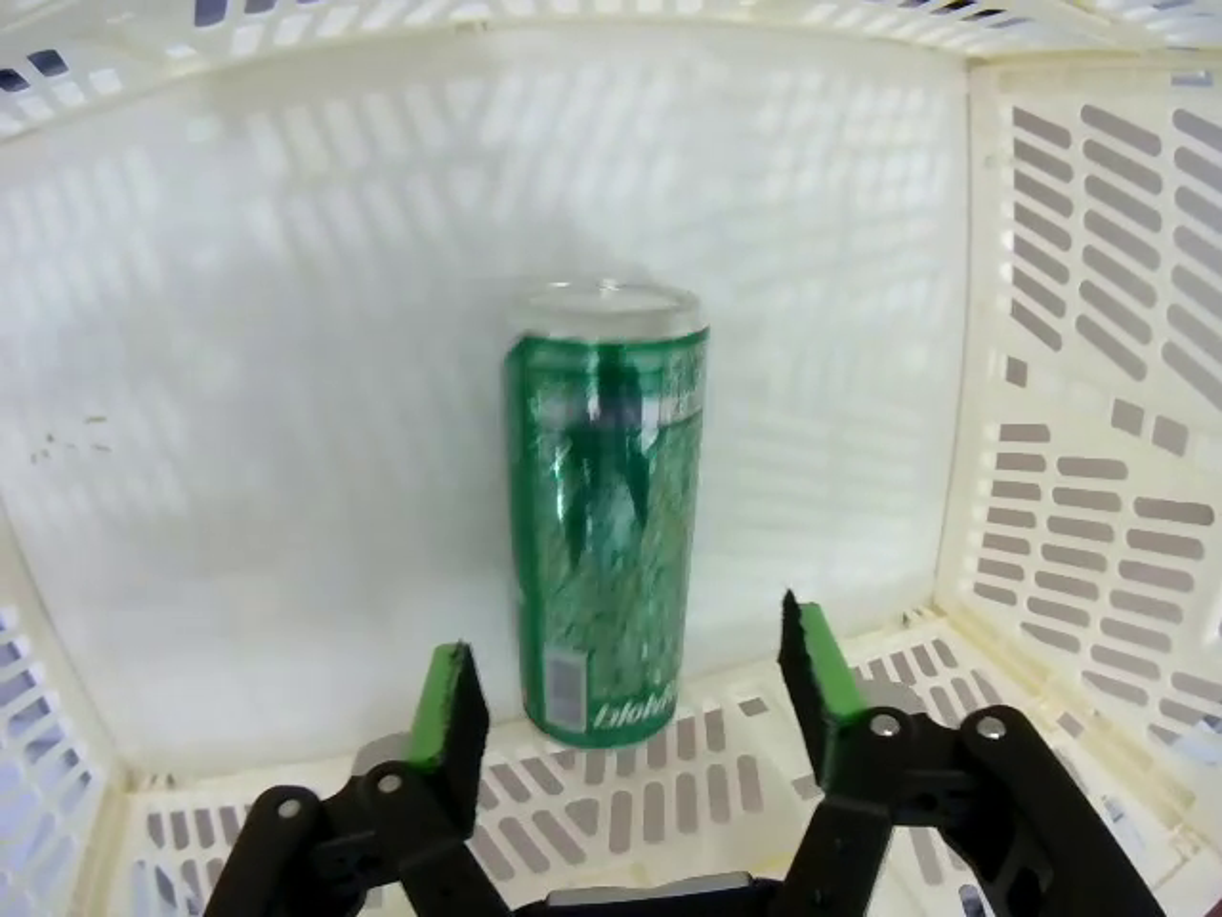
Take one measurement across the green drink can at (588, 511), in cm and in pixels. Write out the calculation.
True size ≈ 5.3 cm
Opposite edges: (511, 507), (694, 518)
Size in the image = √((694 - 511)² + (518 - 507)²) = 183 px
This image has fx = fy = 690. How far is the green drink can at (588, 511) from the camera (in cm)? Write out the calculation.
Distance = focal length · true size / size in the image = 690 · 5.3 / 183 = 20.0 cm
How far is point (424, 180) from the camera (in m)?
0.177
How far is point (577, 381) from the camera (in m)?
0.170
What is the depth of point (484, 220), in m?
0.186
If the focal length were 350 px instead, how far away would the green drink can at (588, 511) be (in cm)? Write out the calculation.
Distance = focal length · true size / size in the image = 350 · 5.3 / 183 = 10.1 cm
